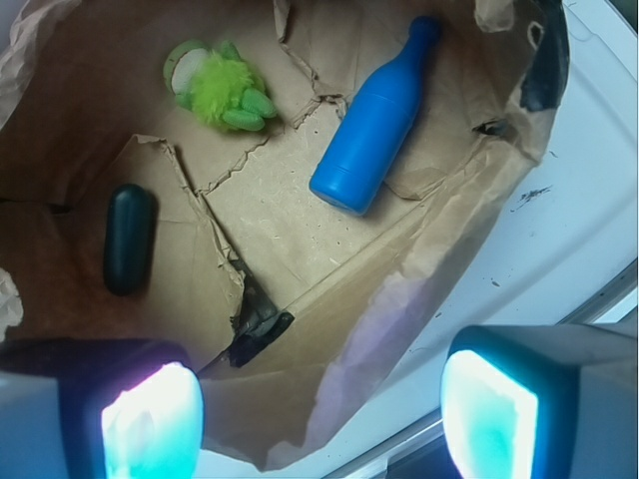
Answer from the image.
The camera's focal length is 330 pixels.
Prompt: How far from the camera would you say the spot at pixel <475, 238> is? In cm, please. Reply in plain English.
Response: Along the camera's viewing axis, the spot at pixel <475, 238> is 6.7 centimeters out.

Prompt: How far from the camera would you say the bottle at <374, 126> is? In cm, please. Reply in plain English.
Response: Along the camera's viewing axis, the bottle at <374, 126> is 15.8 centimeters out.

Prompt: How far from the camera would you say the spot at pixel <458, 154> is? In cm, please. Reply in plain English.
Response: Along the camera's viewing axis, the spot at pixel <458, 154> is 17.7 centimeters out.

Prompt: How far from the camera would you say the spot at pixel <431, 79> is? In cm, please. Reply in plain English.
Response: Along the camera's viewing axis, the spot at pixel <431, 79> is 17.9 centimeters out.

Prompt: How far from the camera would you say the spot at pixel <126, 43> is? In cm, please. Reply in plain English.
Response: Along the camera's viewing axis, the spot at pixel <126, 43> is 18.8 centimeters out.

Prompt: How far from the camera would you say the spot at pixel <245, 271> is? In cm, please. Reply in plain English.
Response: Along the camera's viewing axis, the spot at pixel <245, 271> is 20.1 centimeters out.

